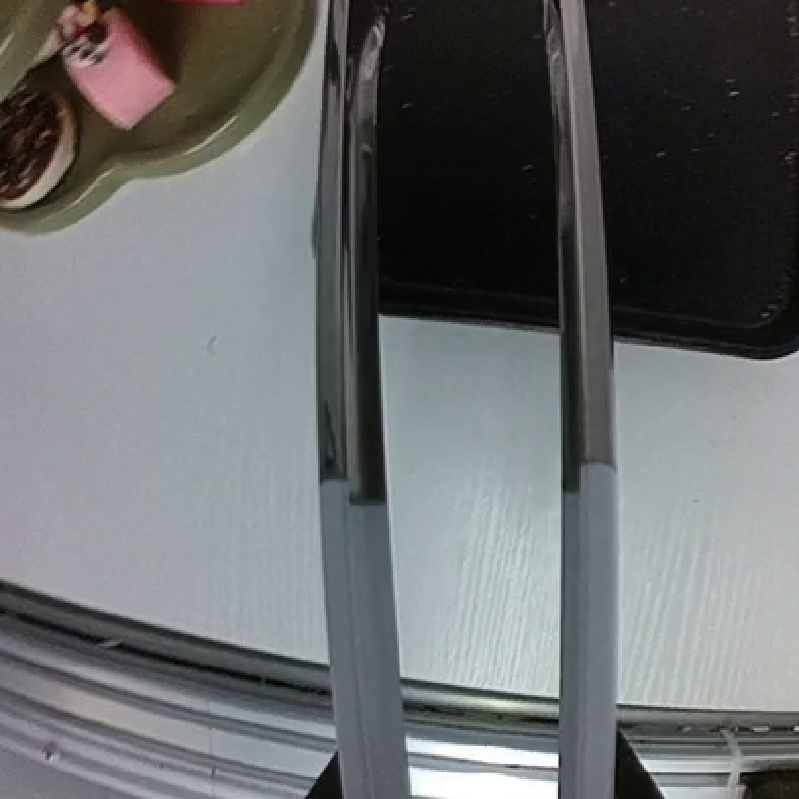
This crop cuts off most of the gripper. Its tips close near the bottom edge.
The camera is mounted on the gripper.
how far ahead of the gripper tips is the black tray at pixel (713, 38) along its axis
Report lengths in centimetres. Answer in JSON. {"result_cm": 28.6}
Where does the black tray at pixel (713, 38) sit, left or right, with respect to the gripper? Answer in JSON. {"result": "right"}
